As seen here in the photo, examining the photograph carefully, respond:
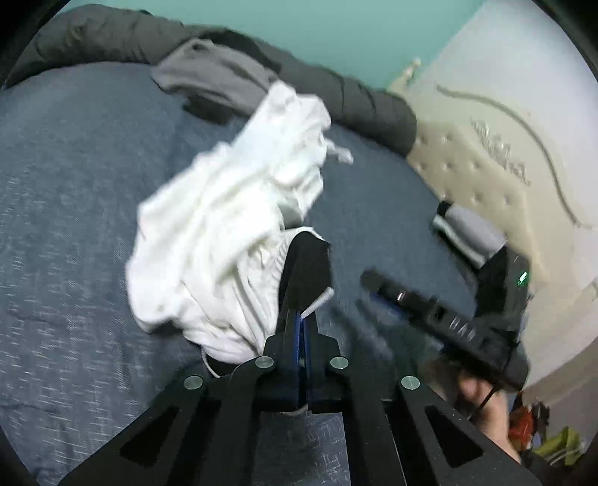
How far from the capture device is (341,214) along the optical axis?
374mm

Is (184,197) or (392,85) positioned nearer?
(184,197)

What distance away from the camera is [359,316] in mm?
257

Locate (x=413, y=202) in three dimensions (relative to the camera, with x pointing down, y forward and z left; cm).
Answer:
(-17.0, 67.9, -37.4)

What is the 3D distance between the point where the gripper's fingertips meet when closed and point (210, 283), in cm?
6.9

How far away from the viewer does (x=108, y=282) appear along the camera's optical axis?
0.430 ft

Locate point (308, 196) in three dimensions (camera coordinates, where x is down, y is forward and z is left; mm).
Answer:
(-81, 320, -12)

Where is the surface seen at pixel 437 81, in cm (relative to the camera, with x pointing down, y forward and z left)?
(-87.7, 76.6, -70.0)

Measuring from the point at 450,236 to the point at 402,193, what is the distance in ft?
0.727

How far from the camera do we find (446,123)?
773 millimetres

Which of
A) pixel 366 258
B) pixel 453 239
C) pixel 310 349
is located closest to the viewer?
pixel 310 349

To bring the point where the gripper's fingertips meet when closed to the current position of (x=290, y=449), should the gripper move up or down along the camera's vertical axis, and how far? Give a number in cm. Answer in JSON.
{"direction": "down", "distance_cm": 11.7}

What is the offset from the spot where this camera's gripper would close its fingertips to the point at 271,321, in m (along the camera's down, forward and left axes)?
(0.011, 0.020, 0.019)

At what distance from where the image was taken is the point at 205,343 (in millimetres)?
138

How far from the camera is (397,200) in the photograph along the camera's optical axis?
0.587m

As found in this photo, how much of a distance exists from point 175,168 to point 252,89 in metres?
0.325

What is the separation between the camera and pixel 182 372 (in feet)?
0.431

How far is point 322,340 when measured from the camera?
0.096 meters

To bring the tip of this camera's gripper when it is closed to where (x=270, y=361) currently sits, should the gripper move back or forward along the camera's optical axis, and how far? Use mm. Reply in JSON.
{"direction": "back", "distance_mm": 53}

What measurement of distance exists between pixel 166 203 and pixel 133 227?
0.138 ft

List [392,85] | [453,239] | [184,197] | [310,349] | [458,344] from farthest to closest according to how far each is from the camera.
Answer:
[392,85] > [453,239] > [184,197] > [458,344] > [310,349]

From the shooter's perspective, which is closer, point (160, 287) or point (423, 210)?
point (160, 287)

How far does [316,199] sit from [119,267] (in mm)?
291

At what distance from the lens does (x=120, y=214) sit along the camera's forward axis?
164 mm

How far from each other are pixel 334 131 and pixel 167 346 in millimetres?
811

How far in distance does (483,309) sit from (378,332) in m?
0.129

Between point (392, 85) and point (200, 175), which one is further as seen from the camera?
point (392, 85)
